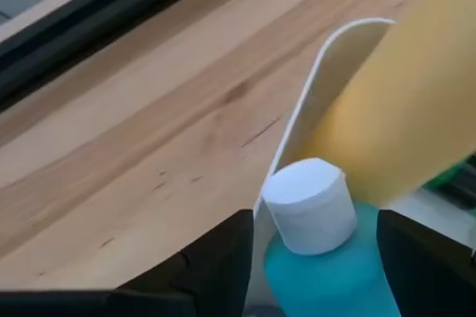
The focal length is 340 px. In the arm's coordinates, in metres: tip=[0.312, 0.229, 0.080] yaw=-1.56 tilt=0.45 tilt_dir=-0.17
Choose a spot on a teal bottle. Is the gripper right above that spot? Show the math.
Teal bottle: pixel (317, 270)
Going straight down, the gripper lands at: (317, 227)
Error right in the picture ≈ 0.000 m
Error up in the picture ≈ -0.013 m
Picture right, in the arm's axes = (cos(yaw), sin(yaw)) = (cos(-1.56), sin(-1.56)) = (0.011, -1.000)
Picture up, in the arm's axes = (-sin(yaw), cos(yaw)) = (1.000, 0.011)
Move = error right × picture right + error up × picture up = 0.000 × (0.011, -1.000) + (-0.013) × (1.000, 0.011) = (-0.013, 0.000) m
Target = tip + move = (0.312, 0.229) + (-0.013, 0.000) = (0.299, 0.229) m
Distance to move = √((-0.013)² + 0.000²) = 0.013 m
Lined up (within 0.02 m)? 0.013 < 0.02, so yes
